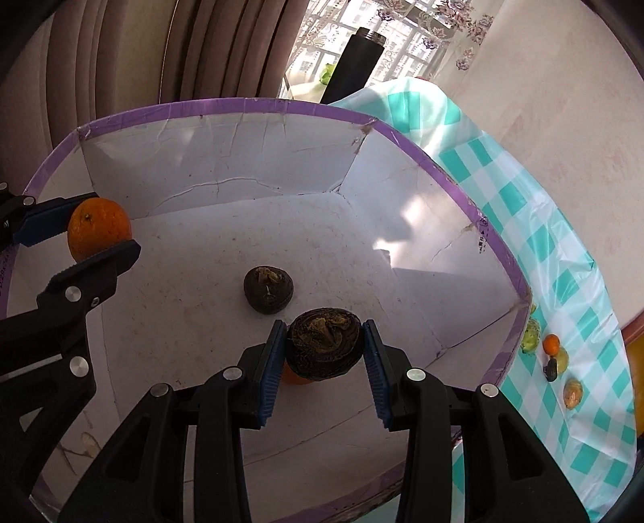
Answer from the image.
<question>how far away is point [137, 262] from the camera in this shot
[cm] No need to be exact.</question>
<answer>18</answer>
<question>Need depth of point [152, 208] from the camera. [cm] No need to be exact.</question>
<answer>20</answer>
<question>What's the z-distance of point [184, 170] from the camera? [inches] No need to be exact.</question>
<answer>8</answer>
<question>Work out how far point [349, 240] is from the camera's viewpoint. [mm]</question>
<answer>275</answer>
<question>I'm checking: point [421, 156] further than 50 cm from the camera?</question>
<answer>no</answer>
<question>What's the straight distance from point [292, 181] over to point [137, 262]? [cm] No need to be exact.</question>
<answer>19</answer>
